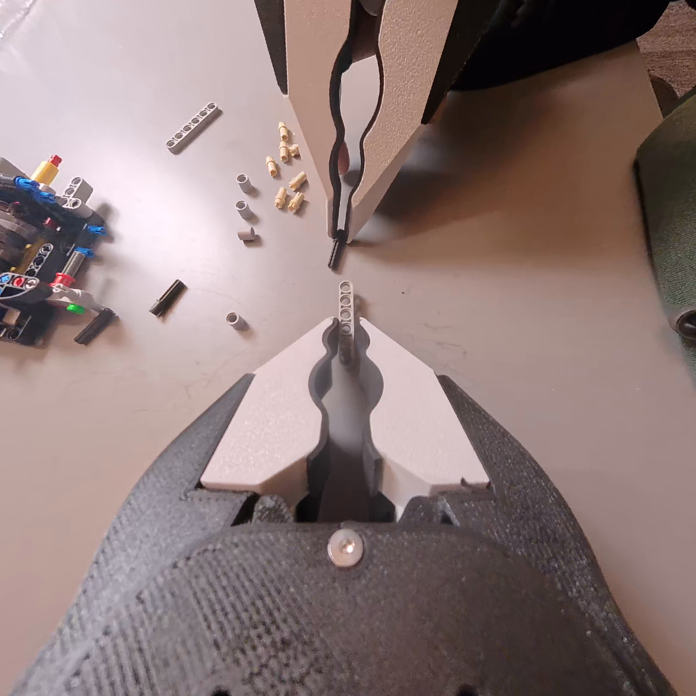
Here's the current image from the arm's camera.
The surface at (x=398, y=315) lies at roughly 0.157 metres from the camera.
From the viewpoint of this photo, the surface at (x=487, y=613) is 0.043 metres away.
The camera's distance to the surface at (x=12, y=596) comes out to 0.130 metres.
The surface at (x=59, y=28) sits 0.247 metres from the camera.
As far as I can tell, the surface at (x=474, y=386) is 0.144 metres from the camera.
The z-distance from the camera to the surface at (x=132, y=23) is 0.243 metres.
